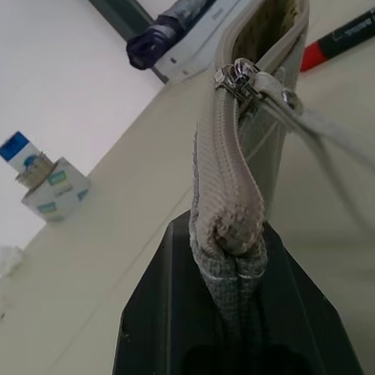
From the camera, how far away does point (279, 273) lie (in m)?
0.07

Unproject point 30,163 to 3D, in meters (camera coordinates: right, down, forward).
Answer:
(-0.209, -0.032, 0.539)

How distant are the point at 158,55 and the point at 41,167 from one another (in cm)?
22.9

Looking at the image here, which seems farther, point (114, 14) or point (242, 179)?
point (114, 14)

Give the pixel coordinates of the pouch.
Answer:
(243, 142)

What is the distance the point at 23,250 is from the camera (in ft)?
2.07

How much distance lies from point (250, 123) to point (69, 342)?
0.28 metres

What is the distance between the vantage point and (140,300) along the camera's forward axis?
64 mm

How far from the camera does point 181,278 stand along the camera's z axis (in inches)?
2.57

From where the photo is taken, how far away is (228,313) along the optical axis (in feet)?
0.21

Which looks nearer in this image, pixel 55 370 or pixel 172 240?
pixel 172 240

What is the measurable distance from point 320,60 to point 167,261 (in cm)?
32.6

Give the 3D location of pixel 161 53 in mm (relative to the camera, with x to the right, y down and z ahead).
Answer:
(-37, -192, 586)

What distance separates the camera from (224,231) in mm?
64

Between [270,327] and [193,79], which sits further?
[193,79]

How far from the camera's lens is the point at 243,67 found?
0.312 ft

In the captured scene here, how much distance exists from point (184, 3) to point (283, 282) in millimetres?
623

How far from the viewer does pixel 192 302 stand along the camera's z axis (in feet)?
0.20
